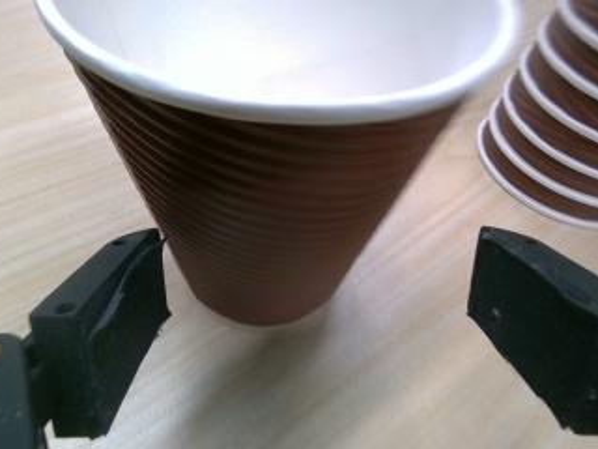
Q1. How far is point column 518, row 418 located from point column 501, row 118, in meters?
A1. 0.136 m

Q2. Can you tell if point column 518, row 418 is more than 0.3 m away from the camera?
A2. no

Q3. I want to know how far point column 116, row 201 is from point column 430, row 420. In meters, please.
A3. 0.153 m

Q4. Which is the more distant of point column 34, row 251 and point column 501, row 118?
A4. point column 501, row 118

